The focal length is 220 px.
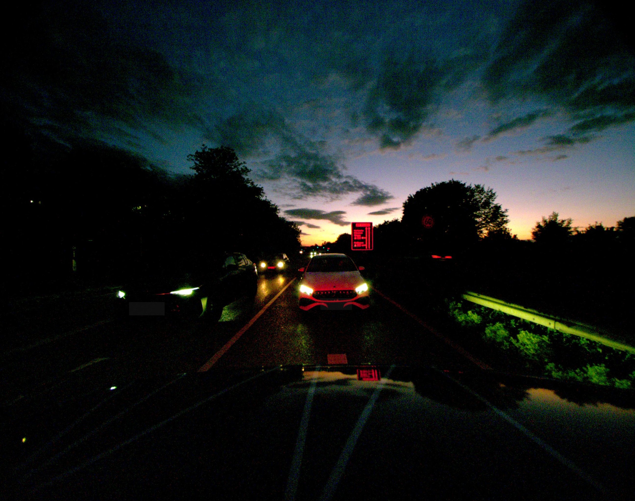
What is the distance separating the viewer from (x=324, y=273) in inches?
304

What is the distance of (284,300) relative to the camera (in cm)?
778

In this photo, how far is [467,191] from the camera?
2988cm

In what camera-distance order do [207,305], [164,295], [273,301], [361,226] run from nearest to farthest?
[164,295]
[207,305]
[273,301]
[361,226]

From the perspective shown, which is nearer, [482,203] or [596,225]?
[482,203]

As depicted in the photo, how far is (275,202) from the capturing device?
203 ft

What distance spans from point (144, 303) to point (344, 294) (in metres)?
3.88

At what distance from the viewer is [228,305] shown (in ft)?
18.9

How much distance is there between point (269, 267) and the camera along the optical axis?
16282 millimetres

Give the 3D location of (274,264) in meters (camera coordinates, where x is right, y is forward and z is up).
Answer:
(-3.22, 16.42, -0.87)

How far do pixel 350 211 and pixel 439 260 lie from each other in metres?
10.6

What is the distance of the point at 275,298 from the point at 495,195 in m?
34.1

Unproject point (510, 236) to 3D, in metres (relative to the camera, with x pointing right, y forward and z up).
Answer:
(52.00, 60.60, 4.35)

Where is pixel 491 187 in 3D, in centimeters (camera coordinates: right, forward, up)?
(2225, 2875, 844)

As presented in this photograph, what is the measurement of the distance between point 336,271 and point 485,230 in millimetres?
30371

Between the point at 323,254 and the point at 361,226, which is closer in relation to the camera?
the point at 361,226

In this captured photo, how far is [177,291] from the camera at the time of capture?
14.8 ft

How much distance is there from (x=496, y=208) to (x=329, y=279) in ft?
108

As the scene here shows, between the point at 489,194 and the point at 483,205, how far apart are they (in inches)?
113

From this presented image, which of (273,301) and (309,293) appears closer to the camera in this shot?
(309,293)

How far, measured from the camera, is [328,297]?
16.2 feet

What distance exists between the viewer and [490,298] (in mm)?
4515

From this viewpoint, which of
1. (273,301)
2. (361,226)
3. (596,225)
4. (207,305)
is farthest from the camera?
(596,225)
